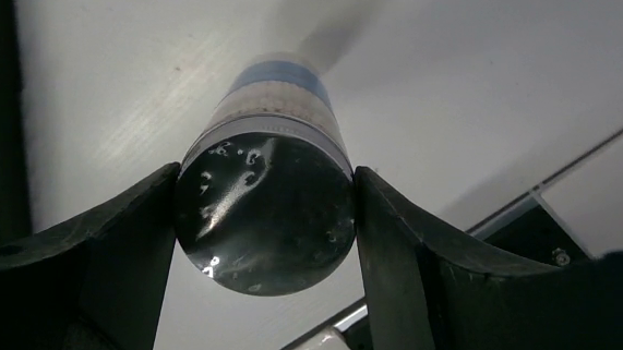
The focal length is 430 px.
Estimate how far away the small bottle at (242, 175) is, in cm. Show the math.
Physical size ≈ 5.2 cm
Endpoints: (180, 175), (351, 175)
Size in pixels = 351 - 180 = 171 px
Depth = focal length * physical size / size in pixels = 430 * 5.2 / 171 = 13.1 cm
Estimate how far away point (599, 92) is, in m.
0.301
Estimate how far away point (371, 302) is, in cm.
11.9
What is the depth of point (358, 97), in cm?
32.8
